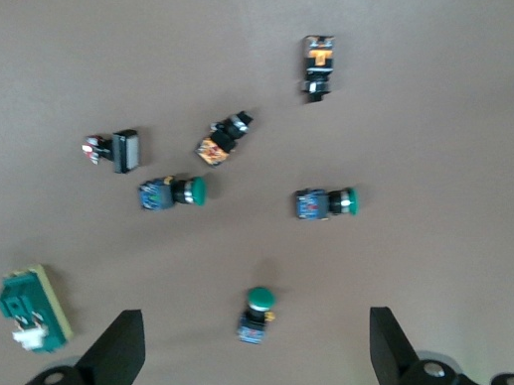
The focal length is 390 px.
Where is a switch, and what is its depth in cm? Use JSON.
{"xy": [33, 311], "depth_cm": 50.2}
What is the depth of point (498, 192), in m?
0.535
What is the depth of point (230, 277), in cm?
55.3
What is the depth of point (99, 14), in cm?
44.5
